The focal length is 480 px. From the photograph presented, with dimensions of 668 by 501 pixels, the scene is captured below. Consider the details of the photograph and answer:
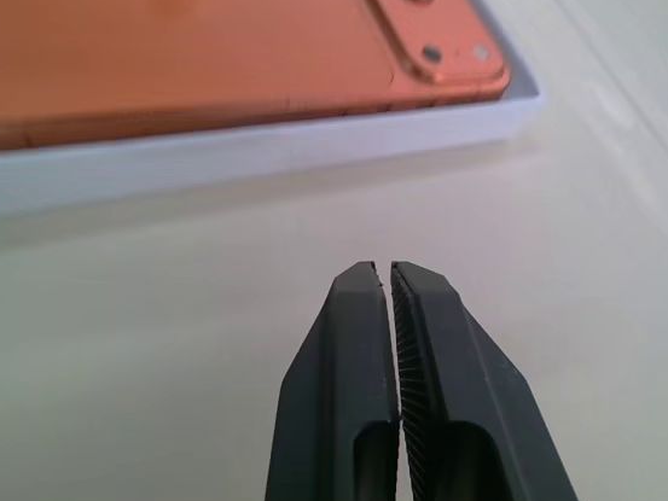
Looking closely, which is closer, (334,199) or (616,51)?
(334,199)

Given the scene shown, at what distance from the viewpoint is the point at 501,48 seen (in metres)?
0.19

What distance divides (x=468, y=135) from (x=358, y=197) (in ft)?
0.18

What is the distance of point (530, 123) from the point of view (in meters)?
0.19

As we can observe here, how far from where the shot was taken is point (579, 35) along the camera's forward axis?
0.23m

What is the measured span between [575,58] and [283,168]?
0.555 feet

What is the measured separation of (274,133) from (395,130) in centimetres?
4.2

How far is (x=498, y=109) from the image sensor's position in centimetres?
16.8

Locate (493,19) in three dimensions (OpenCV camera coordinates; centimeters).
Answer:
(6.4, -9.3, 18.8)

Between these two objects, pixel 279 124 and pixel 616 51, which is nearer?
pixel 279 124

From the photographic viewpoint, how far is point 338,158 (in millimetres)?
150

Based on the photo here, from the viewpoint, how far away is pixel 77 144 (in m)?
0.12

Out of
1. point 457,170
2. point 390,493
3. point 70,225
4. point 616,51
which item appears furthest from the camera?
point 616,51

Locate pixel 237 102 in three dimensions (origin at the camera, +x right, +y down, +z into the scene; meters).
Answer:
(-0.026, -0.040, 0.129)

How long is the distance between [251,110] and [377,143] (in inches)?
1.70

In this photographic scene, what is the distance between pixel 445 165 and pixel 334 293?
0.327 feet

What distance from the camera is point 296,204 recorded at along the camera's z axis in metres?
0.14

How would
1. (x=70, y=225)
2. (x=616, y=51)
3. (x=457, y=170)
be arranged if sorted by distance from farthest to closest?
(x=616, y=51) → (x=457, y=170) → (x=70, y=225)

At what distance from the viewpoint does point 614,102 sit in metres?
0.22

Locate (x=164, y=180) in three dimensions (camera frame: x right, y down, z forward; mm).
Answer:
(-45, -19, 128)

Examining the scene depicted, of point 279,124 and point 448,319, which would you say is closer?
point 448,319

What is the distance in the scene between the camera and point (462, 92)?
16.2 cm
